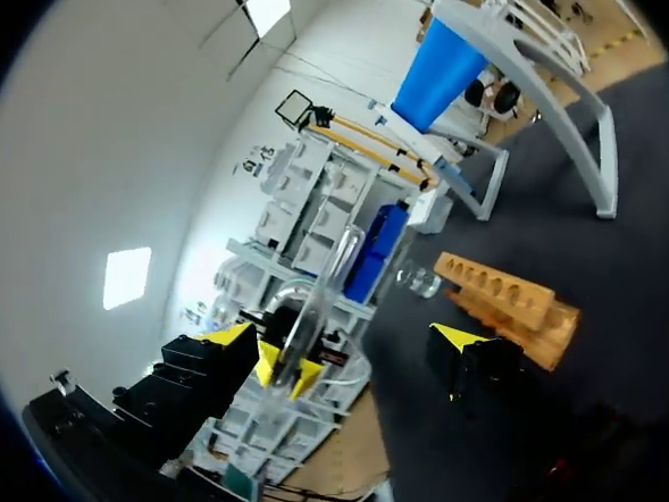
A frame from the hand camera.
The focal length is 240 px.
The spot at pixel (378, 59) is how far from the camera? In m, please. 2.217 m
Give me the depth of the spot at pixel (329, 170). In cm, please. 172.7 cm
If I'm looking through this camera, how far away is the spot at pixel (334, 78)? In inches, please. 89.4 in
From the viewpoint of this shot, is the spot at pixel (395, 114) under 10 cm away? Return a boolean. False
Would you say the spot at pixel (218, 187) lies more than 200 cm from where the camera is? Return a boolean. True
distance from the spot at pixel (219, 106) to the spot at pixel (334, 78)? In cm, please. 133.7 cm
